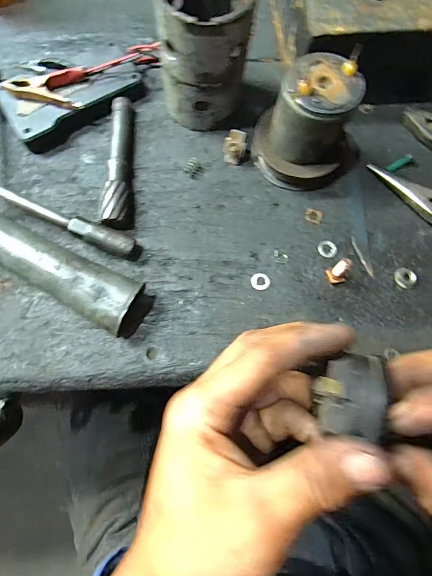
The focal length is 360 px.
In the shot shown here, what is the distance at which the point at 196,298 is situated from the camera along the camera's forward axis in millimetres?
275

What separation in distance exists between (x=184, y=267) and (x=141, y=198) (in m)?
0.070

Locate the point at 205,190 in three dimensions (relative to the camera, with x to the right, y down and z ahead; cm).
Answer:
(-0.9, -8.3, 29.3)

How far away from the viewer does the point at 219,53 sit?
226mm

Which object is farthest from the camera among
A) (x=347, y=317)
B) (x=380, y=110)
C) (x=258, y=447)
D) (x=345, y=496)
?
(x=380, y=110)

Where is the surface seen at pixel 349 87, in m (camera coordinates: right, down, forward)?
(0.086, -0.130, 0.223)

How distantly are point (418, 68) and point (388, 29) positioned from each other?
8.6 centimetres

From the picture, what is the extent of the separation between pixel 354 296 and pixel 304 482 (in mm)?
153

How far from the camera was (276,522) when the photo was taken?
16.2cm

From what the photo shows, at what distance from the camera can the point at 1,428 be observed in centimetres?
25.6

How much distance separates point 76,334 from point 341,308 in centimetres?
19.6

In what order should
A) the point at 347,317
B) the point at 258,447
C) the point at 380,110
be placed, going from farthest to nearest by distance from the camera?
1. the point at 380,110
2. the point at 347,317
3. the point at 258,447

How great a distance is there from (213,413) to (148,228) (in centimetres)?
15.9

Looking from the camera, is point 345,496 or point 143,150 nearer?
point 345,496

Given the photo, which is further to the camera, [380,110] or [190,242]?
[380,110]

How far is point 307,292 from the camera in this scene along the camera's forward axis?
10.93 inches

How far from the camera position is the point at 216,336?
266mm

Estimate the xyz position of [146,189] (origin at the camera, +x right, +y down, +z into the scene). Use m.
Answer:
(-0.058, -0.084, 0.292)

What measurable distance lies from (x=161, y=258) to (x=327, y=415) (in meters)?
0.161

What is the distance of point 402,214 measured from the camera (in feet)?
0.977

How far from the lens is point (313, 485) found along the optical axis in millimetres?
164

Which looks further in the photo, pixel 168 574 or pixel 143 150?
pixel 143 150

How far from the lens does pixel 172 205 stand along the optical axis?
0.291m
